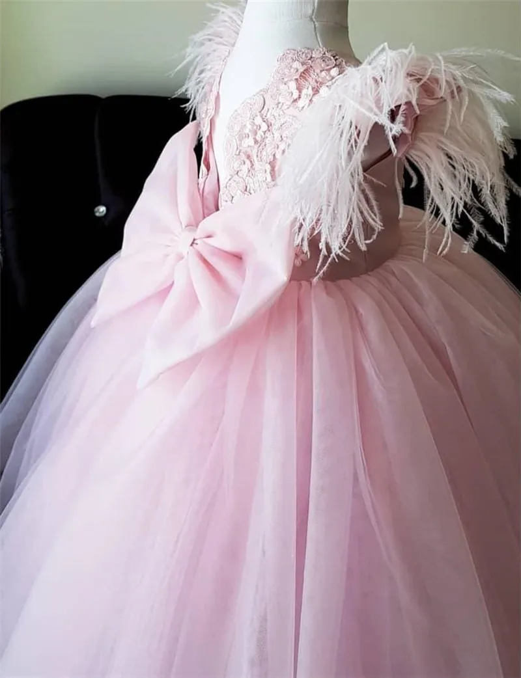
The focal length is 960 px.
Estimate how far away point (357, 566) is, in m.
0.794
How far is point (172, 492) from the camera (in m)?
0.821
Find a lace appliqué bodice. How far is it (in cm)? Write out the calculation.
Pixel: (274, 119)
Edge pixels: (220, 200), (322, 49)
Size in pixels = √((322 − 220)² + (200 − 49)²) = 182 px
Physical size ≈ 17.0 cm
Depth = focal length × physical size / size in pixels = 960 × 17.0 / 182 = 89.7 cm
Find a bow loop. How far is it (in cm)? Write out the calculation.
Pixel: (194, 261)
Edge pixels: (145, 385), (196, 125)
Size in pixels = √((196 − 145)² + (385 − 125)²) = 265 px
Physical size ≈ 25.0 cm
Depth = focal length × physical size / size in pixels = 960 × 25.0 / 265 = 90.6 cm
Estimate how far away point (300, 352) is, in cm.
86.7
